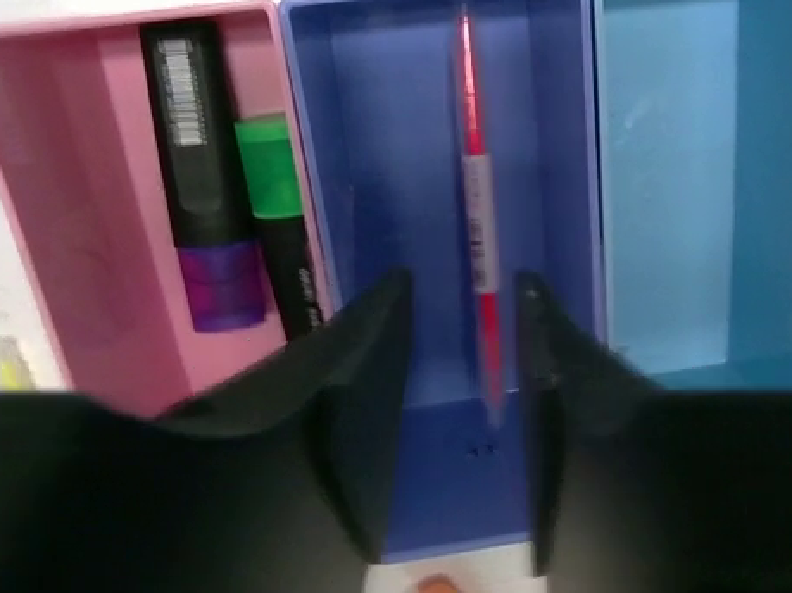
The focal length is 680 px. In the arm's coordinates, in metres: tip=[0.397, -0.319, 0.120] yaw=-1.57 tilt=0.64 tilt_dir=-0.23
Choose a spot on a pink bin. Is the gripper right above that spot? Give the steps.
Pink bin: pixel (68, 187)
Where the gripper would land: (427, 183)
Error right in the picture ≈ -0.106 m
Error up in the picture ≈ 0.011 m
Picture right, in the arm's axes = (cos(yaw), sin(yaw)) = (cos(-1.57), sin(-1.57)) = (0.001, -1.000)
Picture up, in the arm's axes = (-sin(yaw), cos(yaw)) = (1.000, 0.001)
Move = error right × picture right + error up × picture up = -0.106 × (0.001, -1.000) + 0.011 × (1.000, 0.001) = (0.011, 0.106) m
New position = tip + move = (0.397, -0.319) + (0.011, 0.106) = (0.408, -0.213) m
Distance to move = √(0.011² + 0.106²) = 0.107 m
Lined up (within 0.02 m)? 0.107 ≥ 0.02, so no
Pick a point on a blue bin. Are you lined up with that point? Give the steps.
Blue bin: pixel (370, 135)
Where the gripper would land: (427, 183)
Error right in the picture ≈ -0.020 m
Error up in the picture ≈ 0.018 m
Picture right, in the arm's axes = (cos(yaw), sin(yaw)) = (cos(-1.57), sin(-1.57)) = (0.001, -1.000)
Picture up, in the arm's axes = (-sin(yaw), cos(yaw)) = (1.000, 0.001)
Move = error right × picture right + error up × picture up = -0.020 × (0.001, -1.000) + 0.018 × (1.000, 0.001) = (0.018, 0.020) m
New position = tip + move = (0.397, -0.319) + (0.018, 0.020) = (0.415, -0.299) m
Distance to move = √(0.018² + 0.020²) = 0.027 m
Lined up (within 0.02 m)? 0.027 ≥ 0.02, so no
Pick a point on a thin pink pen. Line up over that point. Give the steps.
Thin pink pen: pixel (473, 171)
Where the gripper would land: (427, 183)
Error right in the picture ≈ 0.014 m
Error up in the picture ≈ 0.007 m
Picture right, in the arm's axes = (cos(yaw), sin(yaw)) = (cos(-1.57), sin(-1.57)) = (0.001, -1.000)
Picture up, in the arm's axes = (-sin(yaw), cos(yaw)) = (1.000, 0.001)
Move = error right × picture right + error up × picture up = 0.014 × (0.001, -1.000) + 0.007 × (1.000, 0.001) = (0.007, -0.014) m
New position = tip + move = (0.397, -0.319) + (0.007, -0.014) = (0.404, -0.333) m
Distance to move = √(0.007² + (-0.014)²) = 0.016 m
Lined up already (within 0.02 m)? 0.016 < 0.02, so yes
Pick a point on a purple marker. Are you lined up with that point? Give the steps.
Purple marker: pixel (207, 187)
Where the gripper would land: (427, 183)
Error right in the picture ≈ -0.073 m
Error up in the picture ≈ 0.004 m
Picture right, in the arm's axes = (cos(yaw), sin(yaw)) = (cos(-1.57), sin(-1.57)) = (0.001, -1.000)
Picture up, in the arm's axes = (-sin(yaw), cos(yaw)) = (1.000, 0.001)
Move = error right × picture right + error up × picture up = -0.073 × (0.001, -1.000) + 0.004 × (1.000, 0.001) = (0.004, 0.073) m
New position = tip + move = (0.397, -0.319) + (0.004, 0.073) = (0.401, -0.246) m
Distance to move = √(0.004² + 0.073²) = 0.073 m
Lined up (within 0.02 m)? 0.073 ≥ 0.02, so no
